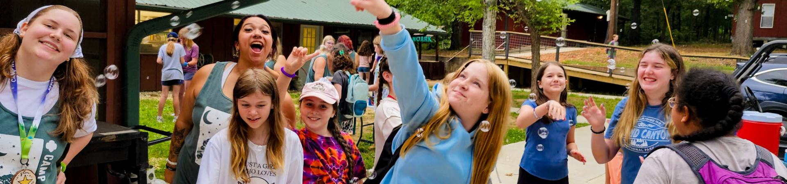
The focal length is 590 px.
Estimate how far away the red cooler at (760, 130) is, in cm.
320.5
